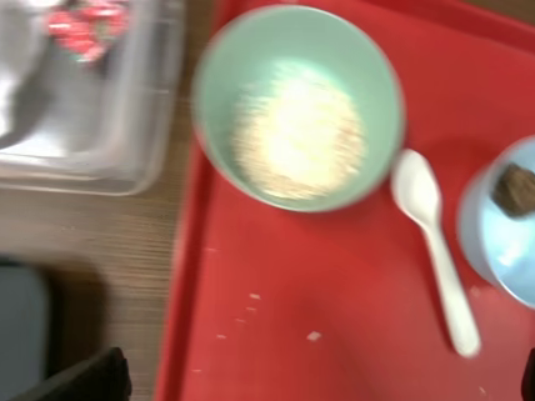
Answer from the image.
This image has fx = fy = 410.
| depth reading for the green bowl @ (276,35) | 245 millimeters |
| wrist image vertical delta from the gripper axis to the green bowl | up by 68 millimeters |
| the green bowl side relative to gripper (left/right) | left |
